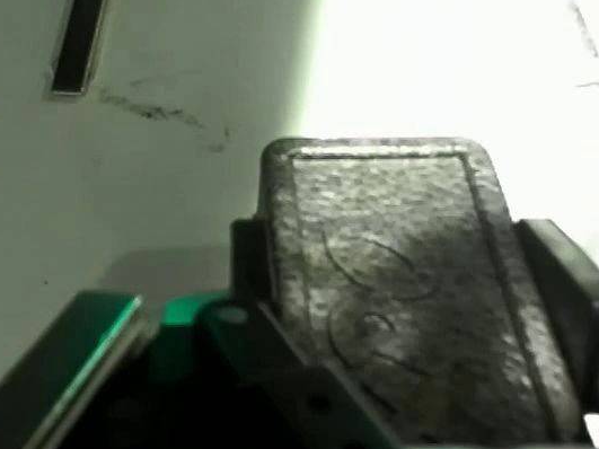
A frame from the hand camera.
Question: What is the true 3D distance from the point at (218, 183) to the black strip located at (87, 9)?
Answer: 7 cm

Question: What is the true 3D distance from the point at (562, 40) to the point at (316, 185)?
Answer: 11 cm

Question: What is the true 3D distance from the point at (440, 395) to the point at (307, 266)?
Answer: 3 cm

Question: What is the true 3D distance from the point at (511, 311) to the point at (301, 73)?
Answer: 11 cm

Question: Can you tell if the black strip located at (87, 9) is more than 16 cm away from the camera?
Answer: yes

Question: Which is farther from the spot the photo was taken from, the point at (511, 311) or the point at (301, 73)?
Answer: the point at (301, 73)

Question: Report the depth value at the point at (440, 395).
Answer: 13 cm

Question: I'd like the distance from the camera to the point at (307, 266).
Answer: 15 cm

